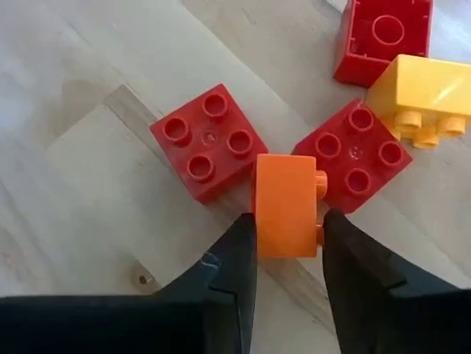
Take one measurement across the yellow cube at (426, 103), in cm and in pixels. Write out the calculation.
Actual size ~ 3.6 cm
Endpoints: (420, 148), (432, 59)
Apparent size = sqrt((432 - 420)**2 + (148 - 59)**2) = 90 px
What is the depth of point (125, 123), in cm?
13.5
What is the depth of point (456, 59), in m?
0.148
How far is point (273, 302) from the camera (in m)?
0.125
